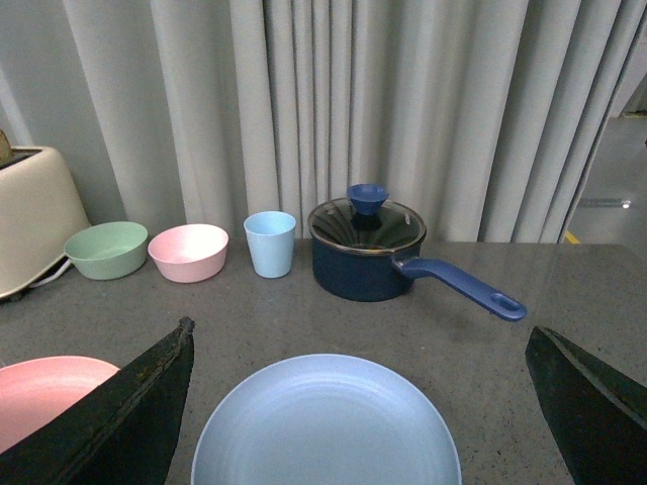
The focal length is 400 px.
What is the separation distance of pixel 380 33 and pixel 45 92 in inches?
20.24

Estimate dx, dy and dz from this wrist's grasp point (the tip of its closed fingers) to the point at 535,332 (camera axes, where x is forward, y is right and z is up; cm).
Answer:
(-0.2, 4.4, 0.1)

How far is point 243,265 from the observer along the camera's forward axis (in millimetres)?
642

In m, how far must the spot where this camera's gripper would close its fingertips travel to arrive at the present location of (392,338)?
0.416

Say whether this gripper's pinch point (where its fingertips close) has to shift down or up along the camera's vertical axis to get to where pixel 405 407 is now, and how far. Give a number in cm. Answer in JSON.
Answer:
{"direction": "down", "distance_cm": 13.4}

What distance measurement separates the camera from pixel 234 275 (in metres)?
0.619

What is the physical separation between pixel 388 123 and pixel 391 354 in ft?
1.190

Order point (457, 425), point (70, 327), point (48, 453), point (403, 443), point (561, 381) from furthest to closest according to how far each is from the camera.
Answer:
point (70, 327) → point (457, 425) → point (403, 443) → point (561, 381) → point (48, 453)

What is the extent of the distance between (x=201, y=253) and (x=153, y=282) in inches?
3.66

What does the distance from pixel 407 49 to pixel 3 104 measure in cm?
60.9

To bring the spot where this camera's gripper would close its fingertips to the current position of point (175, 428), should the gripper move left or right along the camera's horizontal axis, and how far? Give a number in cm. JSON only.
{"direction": "left", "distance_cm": 4.1}

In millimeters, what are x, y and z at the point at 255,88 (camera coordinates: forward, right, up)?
(570, -98, 226)

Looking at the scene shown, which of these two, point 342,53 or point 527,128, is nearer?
point 342,53

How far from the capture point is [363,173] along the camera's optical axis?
0.649 meters

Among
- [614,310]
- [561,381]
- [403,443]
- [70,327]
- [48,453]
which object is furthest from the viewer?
[614,310]

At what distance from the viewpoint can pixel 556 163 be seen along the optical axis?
2.055ft

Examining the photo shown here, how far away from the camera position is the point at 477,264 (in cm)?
65.6

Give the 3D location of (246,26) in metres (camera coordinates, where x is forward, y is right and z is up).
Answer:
(0.524, -0.102, 0.290)

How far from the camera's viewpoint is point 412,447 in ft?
1.185

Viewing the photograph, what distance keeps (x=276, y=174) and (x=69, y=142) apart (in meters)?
0.348

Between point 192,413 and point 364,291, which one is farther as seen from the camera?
point 364,291

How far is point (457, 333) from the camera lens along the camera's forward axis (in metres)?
0.507

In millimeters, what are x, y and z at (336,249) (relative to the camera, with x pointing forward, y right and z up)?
(523, 16, -2)

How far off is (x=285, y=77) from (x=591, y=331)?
0.532m

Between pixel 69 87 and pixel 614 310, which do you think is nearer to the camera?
pixel 614 310

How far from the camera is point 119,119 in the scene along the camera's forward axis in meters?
0.610

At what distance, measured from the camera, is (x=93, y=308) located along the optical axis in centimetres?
54.5
